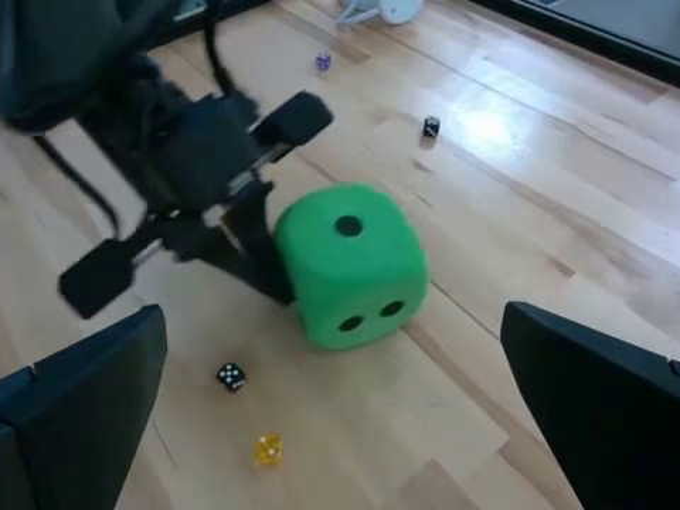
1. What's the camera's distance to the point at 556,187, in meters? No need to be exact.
~0.41 m.
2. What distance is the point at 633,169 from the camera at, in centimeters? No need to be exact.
~42 cm.
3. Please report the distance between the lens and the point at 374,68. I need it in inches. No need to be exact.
~21 in.
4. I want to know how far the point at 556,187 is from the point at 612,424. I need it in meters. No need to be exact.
~0.36 m.
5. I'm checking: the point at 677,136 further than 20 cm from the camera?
Yes.
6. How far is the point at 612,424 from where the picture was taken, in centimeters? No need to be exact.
~8 cm.
